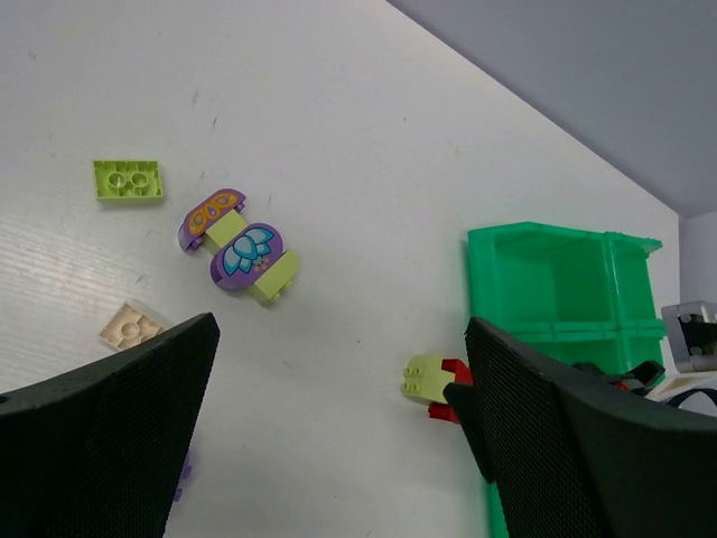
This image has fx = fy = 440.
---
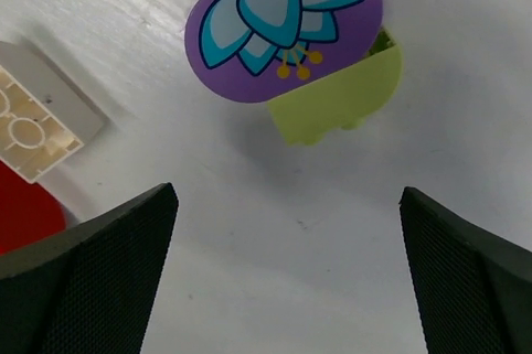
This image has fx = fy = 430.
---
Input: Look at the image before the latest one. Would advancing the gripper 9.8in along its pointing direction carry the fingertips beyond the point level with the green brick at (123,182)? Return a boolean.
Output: True
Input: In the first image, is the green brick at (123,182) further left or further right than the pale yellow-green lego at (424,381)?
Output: Left
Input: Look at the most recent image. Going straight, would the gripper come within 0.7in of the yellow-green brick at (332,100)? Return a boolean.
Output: False
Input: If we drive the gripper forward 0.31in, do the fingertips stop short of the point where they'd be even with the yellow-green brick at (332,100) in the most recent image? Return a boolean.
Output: True
